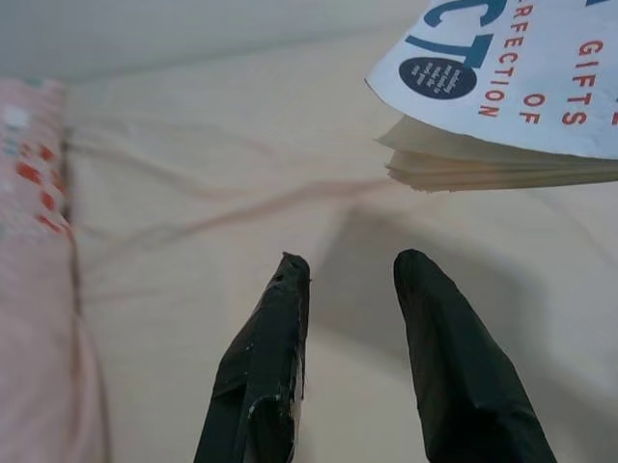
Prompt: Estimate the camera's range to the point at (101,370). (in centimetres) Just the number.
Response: 31.9

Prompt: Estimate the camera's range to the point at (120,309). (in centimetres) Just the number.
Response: 36.5

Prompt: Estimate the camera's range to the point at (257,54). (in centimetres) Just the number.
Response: 84.2

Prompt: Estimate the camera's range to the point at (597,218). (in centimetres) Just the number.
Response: 37.3

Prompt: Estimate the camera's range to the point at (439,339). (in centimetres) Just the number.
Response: 7.2

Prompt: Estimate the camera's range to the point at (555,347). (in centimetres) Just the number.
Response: 28.8

